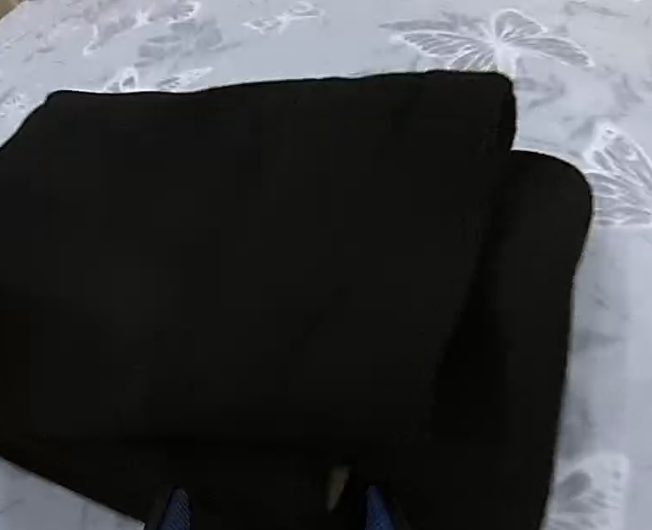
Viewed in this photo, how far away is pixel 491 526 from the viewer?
0.12m

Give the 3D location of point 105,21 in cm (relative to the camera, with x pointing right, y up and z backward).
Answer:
(-25.7, 31.2, -55.4)

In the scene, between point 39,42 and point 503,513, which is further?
point 39,42

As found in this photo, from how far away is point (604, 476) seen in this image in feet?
0.46

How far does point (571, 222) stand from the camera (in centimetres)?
16.9

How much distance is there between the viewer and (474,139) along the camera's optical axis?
16.4 cm

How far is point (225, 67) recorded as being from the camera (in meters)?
0.37

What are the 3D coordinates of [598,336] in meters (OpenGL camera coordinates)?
(0.103, -0.023, -0.176)

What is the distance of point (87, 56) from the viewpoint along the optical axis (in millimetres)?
480

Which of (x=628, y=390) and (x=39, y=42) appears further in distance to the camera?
(x=39, y=42)

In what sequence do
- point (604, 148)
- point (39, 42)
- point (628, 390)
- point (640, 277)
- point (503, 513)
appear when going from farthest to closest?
point (39, 42), point (604, 148), point (640, 277), point (628, 390), point (503, 513)

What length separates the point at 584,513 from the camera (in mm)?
135

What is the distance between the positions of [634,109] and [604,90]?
2.4 centimetres

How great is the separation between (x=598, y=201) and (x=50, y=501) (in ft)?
0.88

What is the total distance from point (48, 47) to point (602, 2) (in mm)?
611

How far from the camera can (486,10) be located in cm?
37.6

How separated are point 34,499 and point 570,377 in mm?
208

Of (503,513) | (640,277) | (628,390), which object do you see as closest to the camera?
(503,513)

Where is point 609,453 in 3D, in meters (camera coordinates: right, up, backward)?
(0.096, -0.057, -0.146)

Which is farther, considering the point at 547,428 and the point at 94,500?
the point at 94,500

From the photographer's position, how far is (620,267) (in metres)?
0.20

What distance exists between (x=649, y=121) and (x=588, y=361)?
177mm

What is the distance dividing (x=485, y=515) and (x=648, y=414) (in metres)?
0.08
